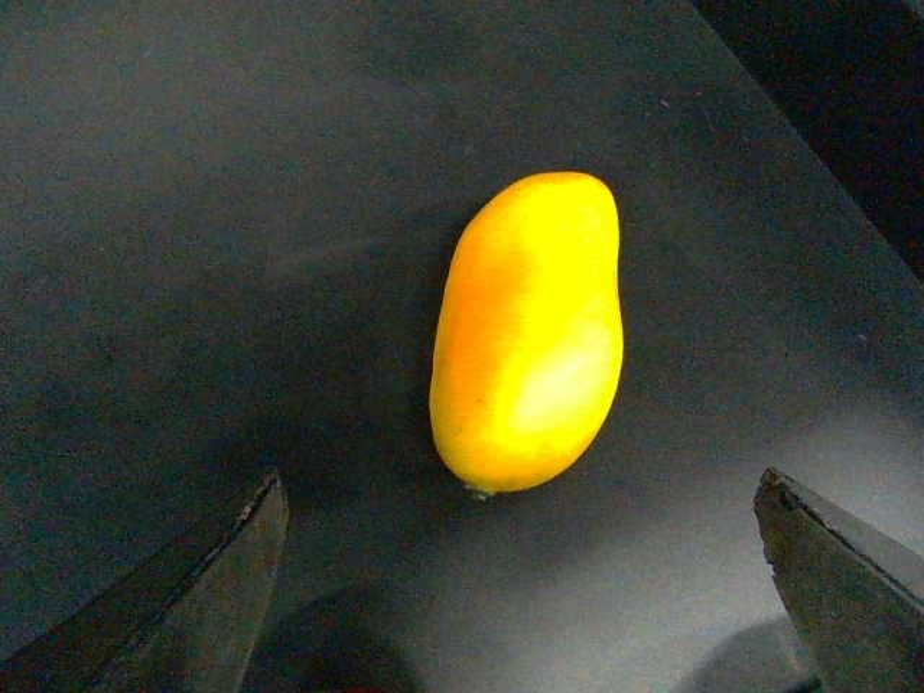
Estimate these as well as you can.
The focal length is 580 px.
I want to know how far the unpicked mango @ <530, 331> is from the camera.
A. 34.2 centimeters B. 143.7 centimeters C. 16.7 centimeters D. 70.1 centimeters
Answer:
C
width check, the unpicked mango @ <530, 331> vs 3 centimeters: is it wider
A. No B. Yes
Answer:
B
